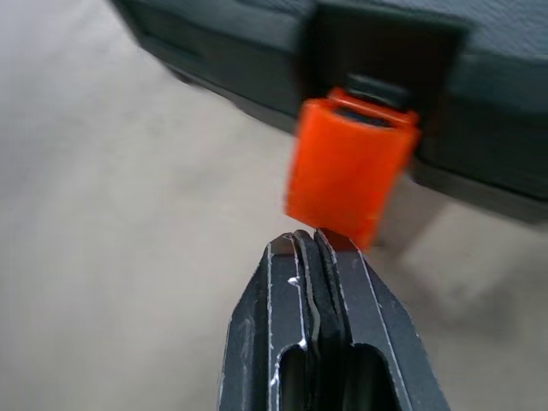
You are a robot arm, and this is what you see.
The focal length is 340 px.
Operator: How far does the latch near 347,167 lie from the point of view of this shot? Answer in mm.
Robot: 82
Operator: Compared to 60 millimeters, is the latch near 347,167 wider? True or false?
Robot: False
